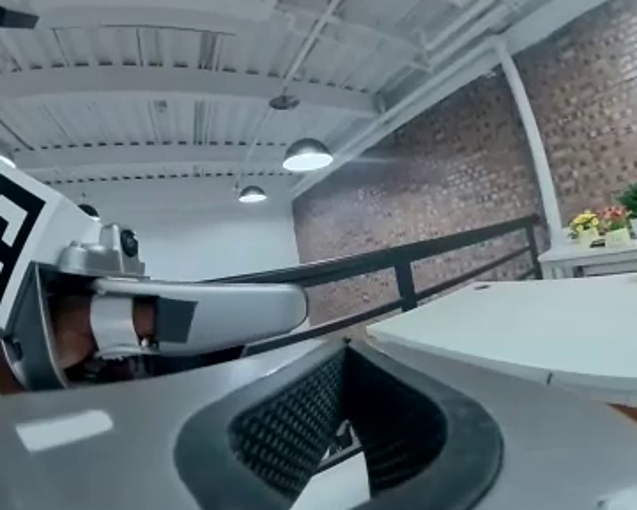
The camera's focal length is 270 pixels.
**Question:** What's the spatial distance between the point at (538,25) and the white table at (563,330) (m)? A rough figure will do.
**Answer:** 2.4 m

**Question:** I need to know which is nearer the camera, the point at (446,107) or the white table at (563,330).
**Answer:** the white table at (563,330)

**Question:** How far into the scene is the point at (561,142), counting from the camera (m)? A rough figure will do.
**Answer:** 1.4 m

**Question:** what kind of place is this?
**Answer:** It's an indoor space with a brick wall and a white industrial-style ceiling.

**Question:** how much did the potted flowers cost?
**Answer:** Can't tell their price from the photo.

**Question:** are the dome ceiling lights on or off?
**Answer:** The dome lights that are in clear view are on.

